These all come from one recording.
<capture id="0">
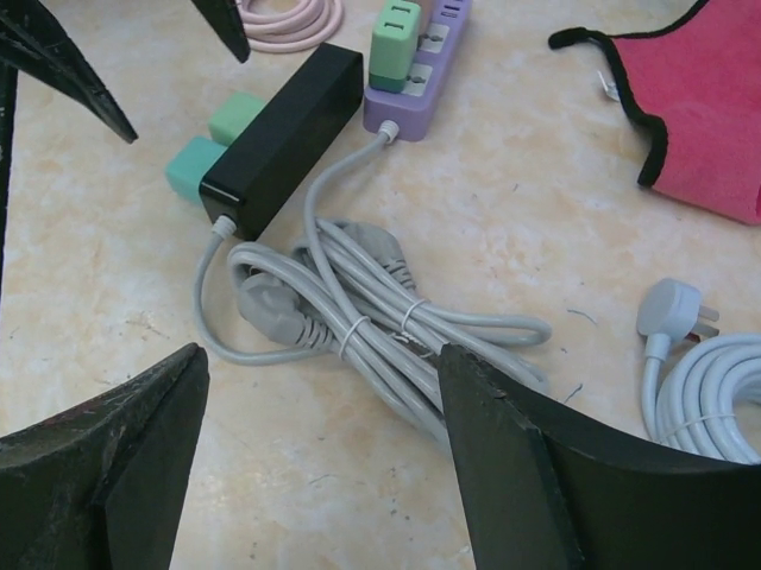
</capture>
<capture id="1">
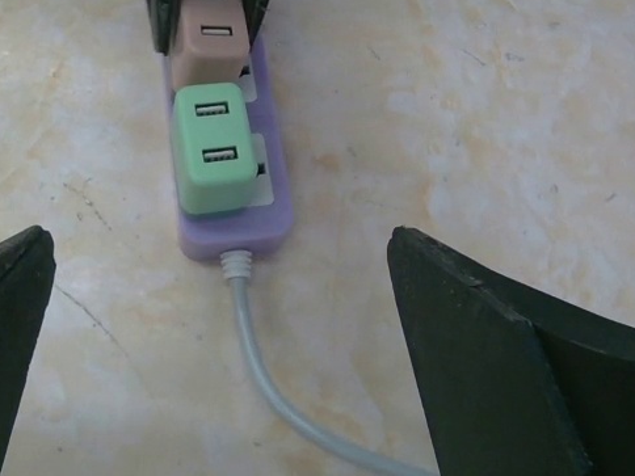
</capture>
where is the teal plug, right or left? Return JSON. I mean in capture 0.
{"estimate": "left"}

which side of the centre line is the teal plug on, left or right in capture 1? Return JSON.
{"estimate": "left"}

